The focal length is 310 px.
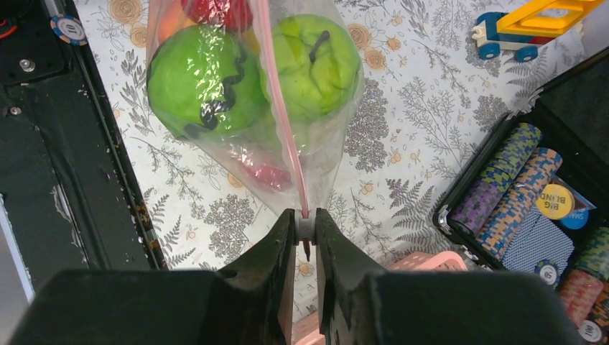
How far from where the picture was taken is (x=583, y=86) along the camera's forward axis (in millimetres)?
385

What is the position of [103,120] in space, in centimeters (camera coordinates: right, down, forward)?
(-24.8, -6.8, 37.5)

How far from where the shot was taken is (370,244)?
1.346 ft

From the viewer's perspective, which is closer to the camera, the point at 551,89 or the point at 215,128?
the point at 215,128

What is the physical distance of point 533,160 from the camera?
0.421 m

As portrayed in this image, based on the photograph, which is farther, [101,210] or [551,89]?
[551,89]

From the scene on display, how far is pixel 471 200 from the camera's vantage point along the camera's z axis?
0.397 meters

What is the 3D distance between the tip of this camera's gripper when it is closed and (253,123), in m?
0.066

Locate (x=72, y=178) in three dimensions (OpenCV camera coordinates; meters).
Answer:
(-0.275, 0.003, 0.359)

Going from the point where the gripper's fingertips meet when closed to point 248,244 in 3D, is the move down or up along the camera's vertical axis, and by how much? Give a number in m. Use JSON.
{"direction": "down", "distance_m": 0.067}

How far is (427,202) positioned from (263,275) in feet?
1.313

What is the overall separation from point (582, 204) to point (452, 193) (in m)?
0.203

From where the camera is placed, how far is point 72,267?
34.7 cm

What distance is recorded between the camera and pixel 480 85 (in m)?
0.463

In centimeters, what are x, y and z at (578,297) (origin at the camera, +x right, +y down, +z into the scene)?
(35.8, 16.1, 40.6)

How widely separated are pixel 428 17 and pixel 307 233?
0.456 meters

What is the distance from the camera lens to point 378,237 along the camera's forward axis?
0.413m

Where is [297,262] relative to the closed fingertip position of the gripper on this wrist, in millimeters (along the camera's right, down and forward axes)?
(-12, 91, 244)

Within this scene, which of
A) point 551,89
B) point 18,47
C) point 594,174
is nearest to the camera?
point 18,47

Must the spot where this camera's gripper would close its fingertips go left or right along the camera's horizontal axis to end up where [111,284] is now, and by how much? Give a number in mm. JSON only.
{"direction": "left", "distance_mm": 20}

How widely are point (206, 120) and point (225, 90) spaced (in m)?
0.021

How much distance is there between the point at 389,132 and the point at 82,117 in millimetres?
388

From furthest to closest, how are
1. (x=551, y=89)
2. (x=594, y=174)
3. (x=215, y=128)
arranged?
(x=594, y=174) → (x=551, y=89) → (x=215, y=128)

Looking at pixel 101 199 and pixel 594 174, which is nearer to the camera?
pixel 101 199

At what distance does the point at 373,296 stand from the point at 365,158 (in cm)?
39.5

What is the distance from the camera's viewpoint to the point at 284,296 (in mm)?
89

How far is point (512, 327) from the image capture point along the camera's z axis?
0.097ft
